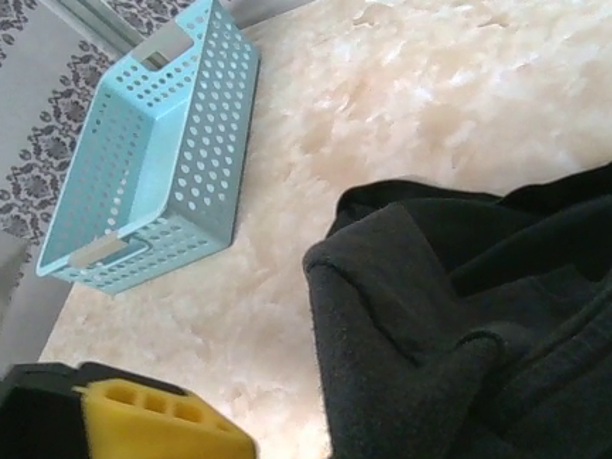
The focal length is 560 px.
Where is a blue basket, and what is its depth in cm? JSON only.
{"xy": [142, 133], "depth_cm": 71.3}
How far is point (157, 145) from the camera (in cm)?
69.9
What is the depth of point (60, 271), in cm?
55.4
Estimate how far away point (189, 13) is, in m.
0.603
